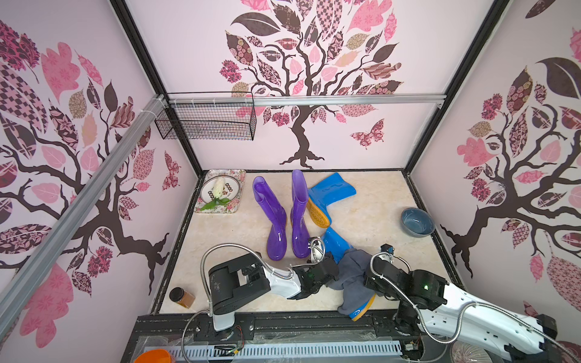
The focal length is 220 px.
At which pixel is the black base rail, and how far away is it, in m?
(322, 329), 0.761 m
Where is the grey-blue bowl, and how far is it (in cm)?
(416, 222), 100.8 cm
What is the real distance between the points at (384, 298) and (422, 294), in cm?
15.8
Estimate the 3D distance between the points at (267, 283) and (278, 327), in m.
0.396
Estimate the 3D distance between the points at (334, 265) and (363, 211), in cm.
44.9
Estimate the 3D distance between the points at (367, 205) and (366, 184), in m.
0.137
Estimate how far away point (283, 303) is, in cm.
79.8
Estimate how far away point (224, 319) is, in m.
0.579
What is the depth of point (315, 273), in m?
0.670
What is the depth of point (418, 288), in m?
0.521
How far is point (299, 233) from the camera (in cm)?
90.7
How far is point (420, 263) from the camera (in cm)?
89.3
